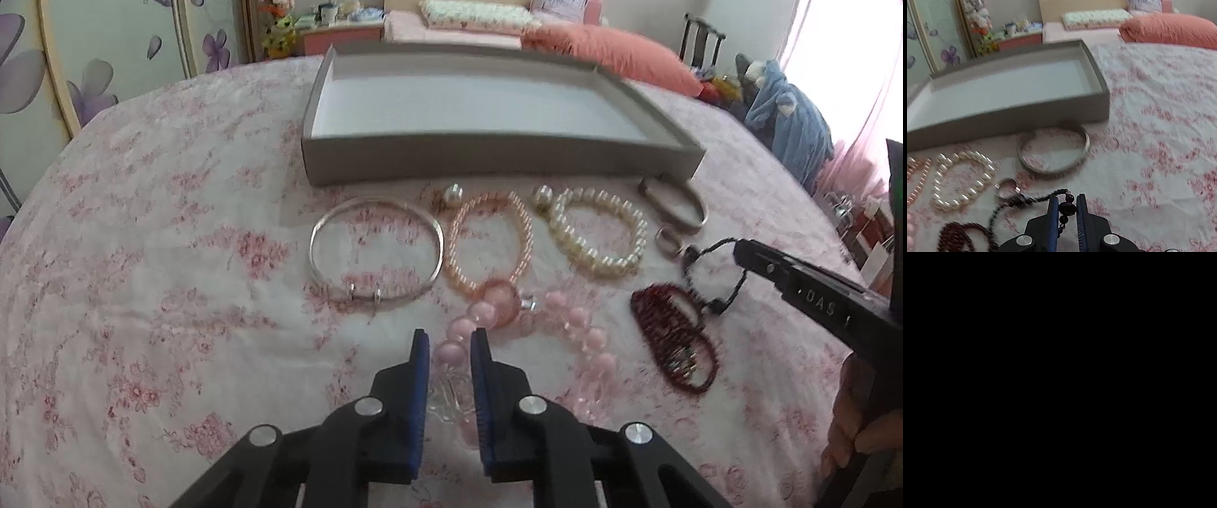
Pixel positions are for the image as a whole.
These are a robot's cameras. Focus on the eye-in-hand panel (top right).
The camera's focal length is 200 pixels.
How much distance separates the camera from point [1006, 190]? Answer in mm. Answer: 158
Which is farther out, the grey tray at [999, 121] or point [1041, 184]? Answer: grey tray at [999, 121]
Compare the depth of point [1151, 109] and point [1183, 146]. Which is farther? Answer: point [1151, 109]
Which is more close to camera, point [1032, 6] or point [1066, 109]? Answer: point [1066, 109]
Point [1032, 6] is how far from the grey tray at [999, 121]? Answer in mm. Answer: 2195
